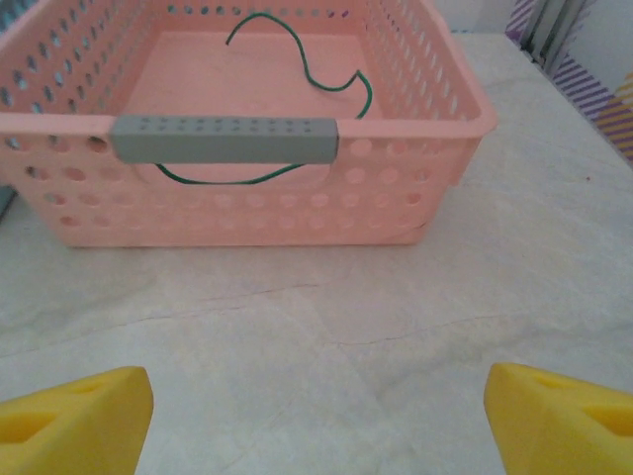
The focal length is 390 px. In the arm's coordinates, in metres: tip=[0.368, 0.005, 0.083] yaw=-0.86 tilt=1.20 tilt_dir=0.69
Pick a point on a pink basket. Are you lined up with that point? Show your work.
Pink basket: pixel (86, 63)
Going straight down, the gripper lands at: (306, 459)
Gap right in the picture ≈ -0.137 m
Gap up in the picture ≈ 0.197 m
Picture right, in the arm's axes = (cos(yaw), sin(yaw)) = (cos(-0.86), sin(-0.86)) = (0.652, -0.758)
Picture up, in the arm's axes = (-sin(yaw), cos(yaw)) = (0.758, 0.652)
Move = gap right · picture right + gap up · picture up = -0.137 · (0.652, -0.758) + 0.197 · (0.758, 0.652) = (0.060, 0.232) m
Goal = tip + move = (0.368, 0.005) + (0.060, 0.232) = (0.428, 0.237) m
Distance to move = √(0.060² + 0.232²) = 0.240 m
Lined up (within 0.02 m)? 0.240 ≥ 0.02, so no
